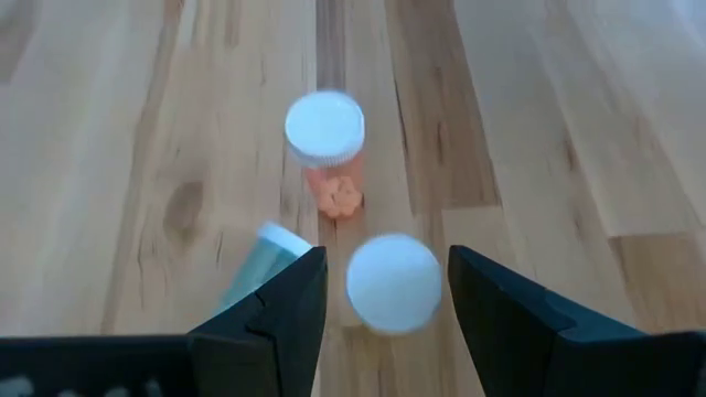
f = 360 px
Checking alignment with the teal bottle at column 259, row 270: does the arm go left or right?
Left
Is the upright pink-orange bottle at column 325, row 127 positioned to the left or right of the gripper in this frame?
Left
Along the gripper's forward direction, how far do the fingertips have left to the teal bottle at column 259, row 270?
29 mm
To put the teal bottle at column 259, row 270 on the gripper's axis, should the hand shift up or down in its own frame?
Down
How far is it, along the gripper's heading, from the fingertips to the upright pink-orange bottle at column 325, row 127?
18 mm
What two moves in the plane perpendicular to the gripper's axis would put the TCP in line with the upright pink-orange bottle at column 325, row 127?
Left: 22 mm, up: 37 mm
